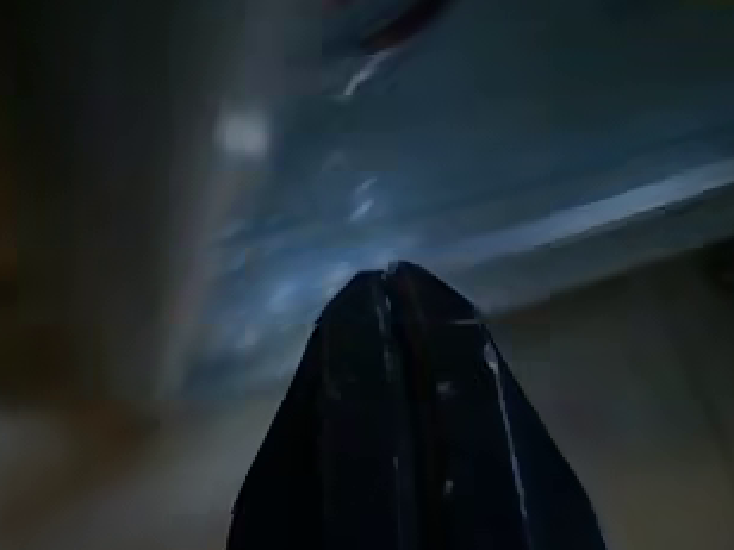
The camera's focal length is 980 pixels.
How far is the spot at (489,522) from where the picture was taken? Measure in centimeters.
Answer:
about 7.2 cm
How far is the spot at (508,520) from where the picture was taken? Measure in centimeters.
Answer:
about 7.3 cm
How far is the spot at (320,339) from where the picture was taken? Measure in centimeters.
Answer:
about 8.9 cm
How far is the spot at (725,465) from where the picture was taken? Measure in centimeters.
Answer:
about 87.9 cm
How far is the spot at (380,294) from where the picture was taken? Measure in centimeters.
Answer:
about 9.6 cm
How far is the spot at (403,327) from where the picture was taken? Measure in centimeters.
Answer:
about 9.0 cm
